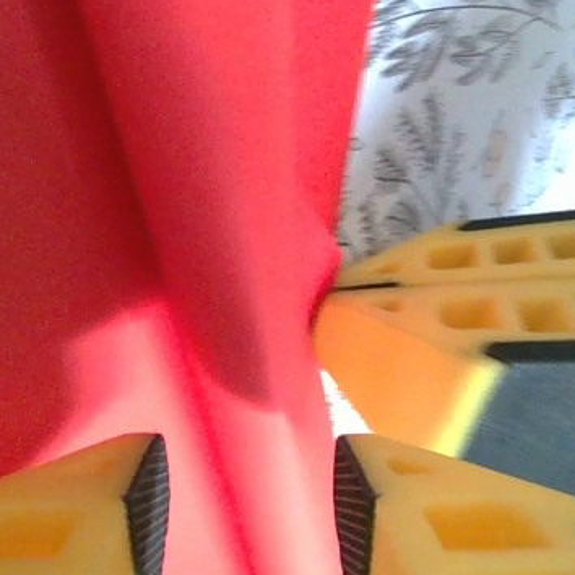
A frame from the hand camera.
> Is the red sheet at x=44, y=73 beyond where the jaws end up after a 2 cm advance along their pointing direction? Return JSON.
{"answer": false}
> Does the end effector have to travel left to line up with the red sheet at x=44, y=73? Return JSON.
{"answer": true}
